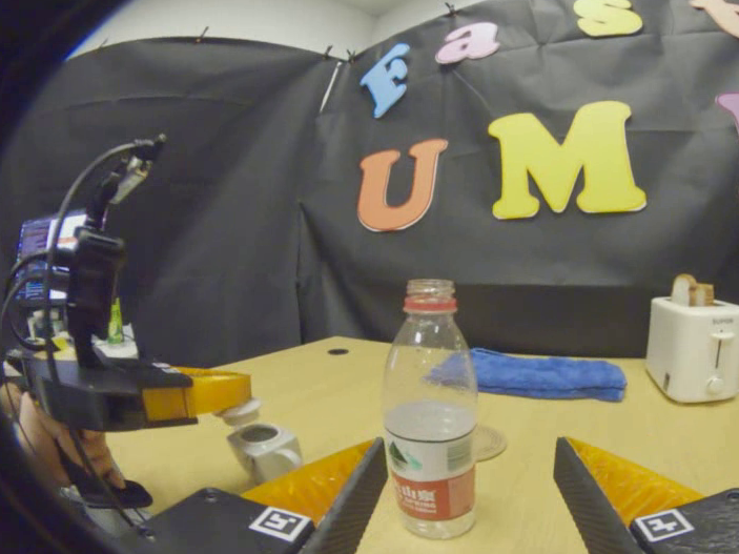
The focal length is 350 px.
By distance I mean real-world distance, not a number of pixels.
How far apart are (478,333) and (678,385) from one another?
1.686 ft

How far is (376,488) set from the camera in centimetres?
11.9

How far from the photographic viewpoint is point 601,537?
0.165ft

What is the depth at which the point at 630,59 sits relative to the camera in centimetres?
49.8

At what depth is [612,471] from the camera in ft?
0.258

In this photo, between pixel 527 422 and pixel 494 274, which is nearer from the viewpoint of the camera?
pixel 527 422

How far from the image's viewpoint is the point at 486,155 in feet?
2.632

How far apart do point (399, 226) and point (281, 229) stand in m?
0.548

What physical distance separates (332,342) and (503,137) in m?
0.812

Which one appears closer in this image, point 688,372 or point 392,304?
point 688,372

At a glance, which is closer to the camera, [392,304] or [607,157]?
[607,157]

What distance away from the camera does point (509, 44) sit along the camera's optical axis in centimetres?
77.2

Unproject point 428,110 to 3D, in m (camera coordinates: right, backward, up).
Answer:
(0.151, -0.989, 0.626)

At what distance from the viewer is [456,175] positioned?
864 millimetres

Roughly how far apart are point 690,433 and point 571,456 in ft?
1.126

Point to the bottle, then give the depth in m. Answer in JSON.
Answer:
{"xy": [431, 413], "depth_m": 0.177}

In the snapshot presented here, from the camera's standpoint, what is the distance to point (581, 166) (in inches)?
24.08

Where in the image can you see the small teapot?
(263, 450)

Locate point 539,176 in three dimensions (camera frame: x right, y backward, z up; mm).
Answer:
(382, -686, 279)
